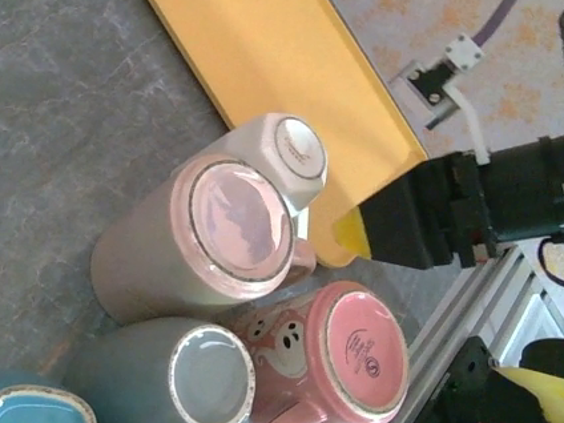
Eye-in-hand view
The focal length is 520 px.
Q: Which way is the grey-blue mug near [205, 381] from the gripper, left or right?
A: Going by the photo, left.
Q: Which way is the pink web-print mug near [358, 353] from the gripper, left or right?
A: Going by the photo, right.
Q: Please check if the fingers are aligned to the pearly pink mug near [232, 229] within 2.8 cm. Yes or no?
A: no
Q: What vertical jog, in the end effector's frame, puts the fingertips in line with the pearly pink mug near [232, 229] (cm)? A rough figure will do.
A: In the tool frame, the vertical correction needed to align with the pearly pink mug near [232, 229] is 7 cm down.
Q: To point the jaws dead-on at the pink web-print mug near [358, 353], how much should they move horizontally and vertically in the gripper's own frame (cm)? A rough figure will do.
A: Shift 8 cm to the right and 14 cm down.
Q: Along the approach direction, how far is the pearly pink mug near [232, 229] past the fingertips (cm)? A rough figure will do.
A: 18 cm along the approach axis.
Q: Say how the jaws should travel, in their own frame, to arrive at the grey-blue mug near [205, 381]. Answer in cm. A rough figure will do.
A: Using the gripper's own axes, the move from the fingertips to the grey-blue mug near [205, 381] is 1 cm to the left, 12 cm down and 12 cm forward.
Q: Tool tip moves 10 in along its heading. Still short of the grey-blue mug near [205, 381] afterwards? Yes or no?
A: no
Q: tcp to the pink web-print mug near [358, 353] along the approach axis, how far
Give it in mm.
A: Estimated 171 mm.
